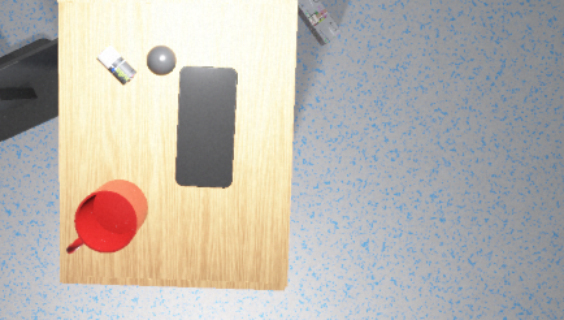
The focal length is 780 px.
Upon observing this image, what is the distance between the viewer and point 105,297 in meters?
1.745

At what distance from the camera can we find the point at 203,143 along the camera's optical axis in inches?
40.23

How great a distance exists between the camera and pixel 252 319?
1.769 metres

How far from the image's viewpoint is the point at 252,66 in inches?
40.33

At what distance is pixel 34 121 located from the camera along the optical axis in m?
1.688

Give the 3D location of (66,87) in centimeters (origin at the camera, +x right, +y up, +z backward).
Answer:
(-28.4, 9.6, -101.3)

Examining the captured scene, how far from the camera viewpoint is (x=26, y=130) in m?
1.699

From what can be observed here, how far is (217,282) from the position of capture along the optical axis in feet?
3.440

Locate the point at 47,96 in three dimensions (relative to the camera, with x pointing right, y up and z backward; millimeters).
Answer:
(-518, 141, -1685)

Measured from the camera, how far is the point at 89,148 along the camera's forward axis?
3.353 feet

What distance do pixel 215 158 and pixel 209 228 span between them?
9.6 cm

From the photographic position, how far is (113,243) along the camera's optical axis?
964 millimetres

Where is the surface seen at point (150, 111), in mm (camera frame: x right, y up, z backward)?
(-174, 65, -1022)
